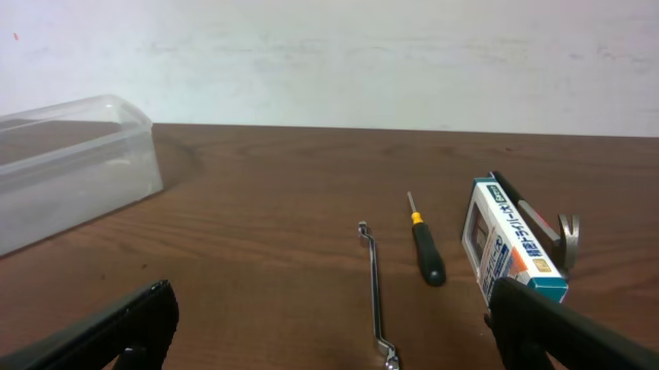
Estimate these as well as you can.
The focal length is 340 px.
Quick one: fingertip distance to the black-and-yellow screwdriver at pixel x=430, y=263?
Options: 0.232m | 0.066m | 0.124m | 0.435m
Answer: 0.232m
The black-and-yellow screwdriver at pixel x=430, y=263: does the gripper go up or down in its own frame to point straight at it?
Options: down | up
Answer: down
